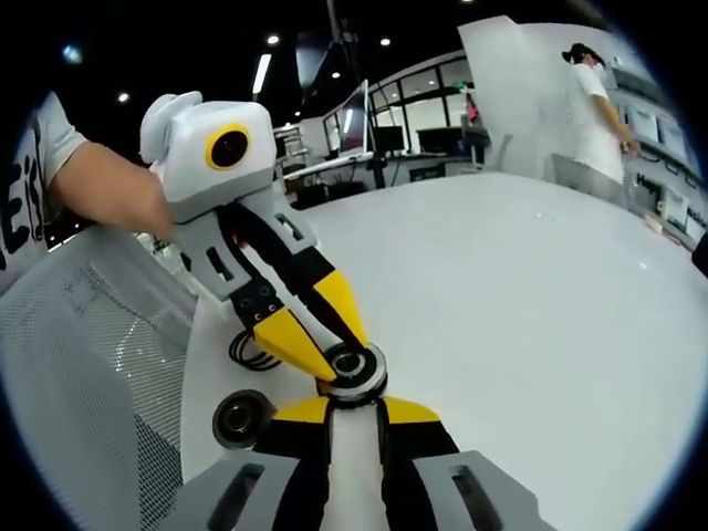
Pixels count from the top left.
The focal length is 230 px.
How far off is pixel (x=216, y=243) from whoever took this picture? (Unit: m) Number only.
0.117
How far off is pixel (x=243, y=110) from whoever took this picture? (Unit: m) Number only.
0.087
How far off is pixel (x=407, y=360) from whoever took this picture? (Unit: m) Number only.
0.138
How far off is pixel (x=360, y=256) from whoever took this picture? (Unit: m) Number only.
0.269
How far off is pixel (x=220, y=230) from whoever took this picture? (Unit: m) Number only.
0.122
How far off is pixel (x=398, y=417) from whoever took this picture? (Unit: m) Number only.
0.084
